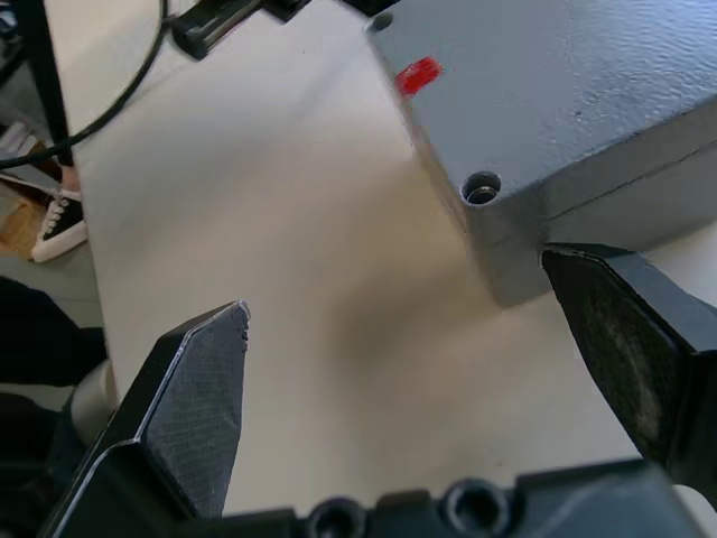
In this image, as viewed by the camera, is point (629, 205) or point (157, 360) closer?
point (157, 360)

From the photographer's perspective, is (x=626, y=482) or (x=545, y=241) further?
(x=545, y=241)

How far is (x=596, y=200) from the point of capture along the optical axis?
95 mm

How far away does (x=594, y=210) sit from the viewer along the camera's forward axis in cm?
9.9

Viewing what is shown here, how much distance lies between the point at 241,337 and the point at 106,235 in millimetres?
181

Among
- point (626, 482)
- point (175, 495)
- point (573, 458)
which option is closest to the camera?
point (626, 482)

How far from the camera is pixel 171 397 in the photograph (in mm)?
68

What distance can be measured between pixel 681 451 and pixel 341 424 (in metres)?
0.10

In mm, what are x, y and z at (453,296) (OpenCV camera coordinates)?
(32, 10, 151)

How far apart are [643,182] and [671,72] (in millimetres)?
22

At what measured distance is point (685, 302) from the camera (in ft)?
0.22

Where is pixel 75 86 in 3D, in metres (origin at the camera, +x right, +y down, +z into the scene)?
(-0.215, -0.137, 0.328)

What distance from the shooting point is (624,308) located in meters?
0.07

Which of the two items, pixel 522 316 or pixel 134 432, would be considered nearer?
pixel 134 432

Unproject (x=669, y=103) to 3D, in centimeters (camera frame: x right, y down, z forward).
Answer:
(5.8, -3.0, 8.1)

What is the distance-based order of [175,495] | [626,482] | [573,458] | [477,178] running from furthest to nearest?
[573,458]
[477,178]
[175,495]
[626,482]

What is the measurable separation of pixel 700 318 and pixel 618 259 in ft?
0.06

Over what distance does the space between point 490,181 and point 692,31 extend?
0.164ft

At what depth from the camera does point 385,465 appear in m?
0.14

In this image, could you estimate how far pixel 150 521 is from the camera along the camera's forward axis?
2.47 inches

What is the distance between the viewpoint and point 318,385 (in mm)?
154

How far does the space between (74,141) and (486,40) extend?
290mm

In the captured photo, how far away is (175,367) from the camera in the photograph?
0.235 ft
